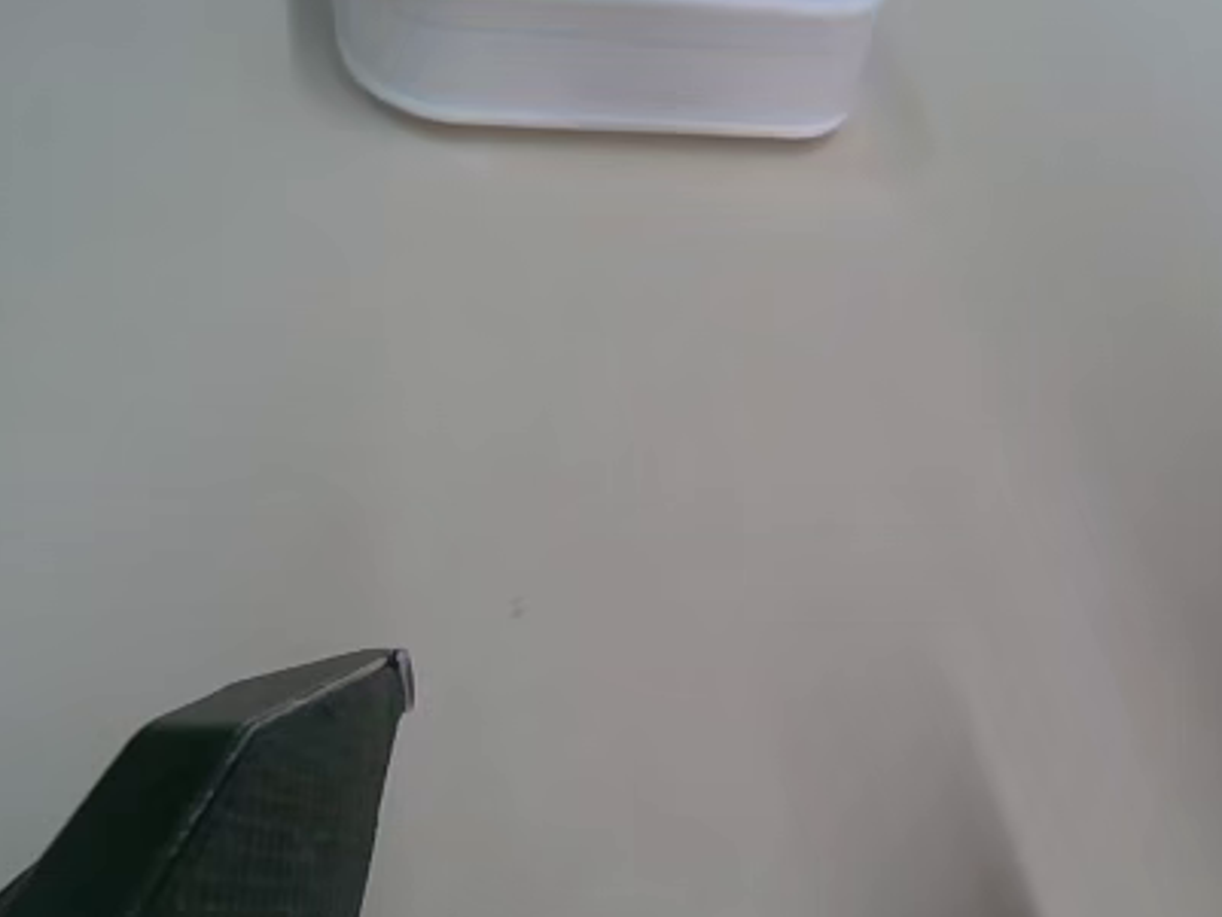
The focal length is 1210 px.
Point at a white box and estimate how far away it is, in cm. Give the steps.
Pixel: (501, 7)
Endpoints: (336, 12), (876, 12)
Size in the image = 876 − 336 = 540 px
Physical size ≈ 7.6 cm
Distance = focal length × physical size ÷ size in the image = 1210 × 7.6 ÷ 540 = 17.0 cm
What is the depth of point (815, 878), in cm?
12.3
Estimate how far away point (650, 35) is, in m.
0.169
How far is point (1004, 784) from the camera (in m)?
0.134
